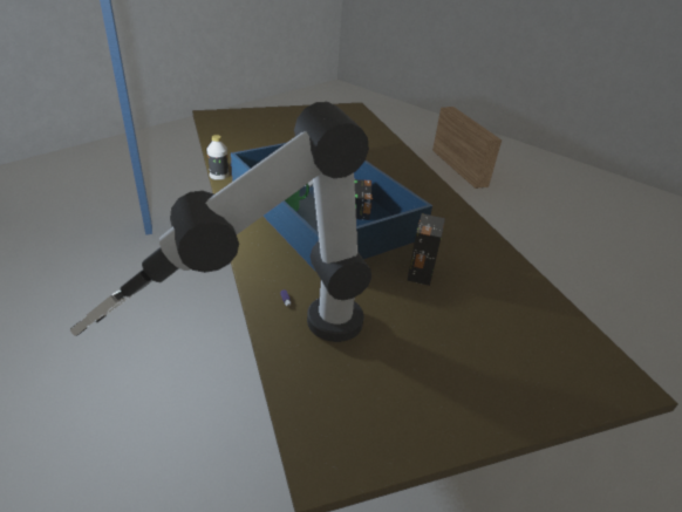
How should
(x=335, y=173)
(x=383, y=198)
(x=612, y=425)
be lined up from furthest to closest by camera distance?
(x=383, y=198), (x=612, y=425), (x=335, y=173)

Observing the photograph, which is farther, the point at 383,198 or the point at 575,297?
the point at 575,297

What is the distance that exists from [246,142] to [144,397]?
3.695 feet

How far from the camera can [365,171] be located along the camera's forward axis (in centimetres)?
172.7

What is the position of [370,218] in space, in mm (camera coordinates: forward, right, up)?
(1633, 99, 126)

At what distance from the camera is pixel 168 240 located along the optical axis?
33.98 inches

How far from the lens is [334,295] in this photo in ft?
3.549

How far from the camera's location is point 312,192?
174.7 centimetres

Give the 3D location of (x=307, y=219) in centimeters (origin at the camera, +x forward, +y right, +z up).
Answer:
(159.8, -11.0, 12.0)

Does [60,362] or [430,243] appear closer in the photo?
[430,243]

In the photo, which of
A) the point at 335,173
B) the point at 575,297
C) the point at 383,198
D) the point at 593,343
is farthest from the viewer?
the point at 575,297

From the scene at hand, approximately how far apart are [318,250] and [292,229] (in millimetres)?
345

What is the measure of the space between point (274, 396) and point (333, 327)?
0.721ft

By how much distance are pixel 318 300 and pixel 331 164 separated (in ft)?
1.466

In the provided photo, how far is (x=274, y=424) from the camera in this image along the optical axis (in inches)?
38.28

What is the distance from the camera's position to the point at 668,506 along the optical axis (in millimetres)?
1742

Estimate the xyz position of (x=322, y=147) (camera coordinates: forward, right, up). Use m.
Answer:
(0.856, -0.032, 0.191)

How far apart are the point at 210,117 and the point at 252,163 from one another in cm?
66.5

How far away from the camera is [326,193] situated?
3.120ft

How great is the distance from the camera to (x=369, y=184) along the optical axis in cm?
165.6

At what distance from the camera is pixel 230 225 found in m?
0.853

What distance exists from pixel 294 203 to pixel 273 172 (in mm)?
744

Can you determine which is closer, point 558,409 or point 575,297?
point 558,409
